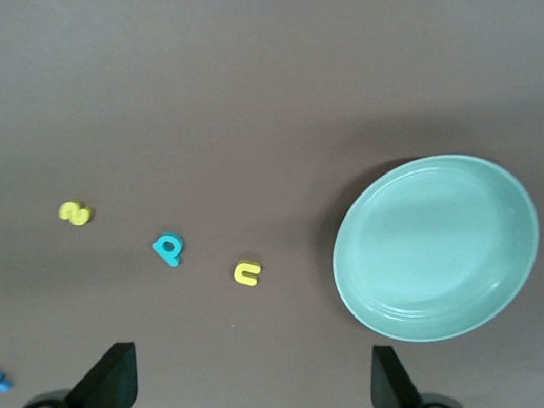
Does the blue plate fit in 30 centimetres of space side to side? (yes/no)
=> yes
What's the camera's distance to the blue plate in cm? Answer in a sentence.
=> I'd estimate 41 centimetres.
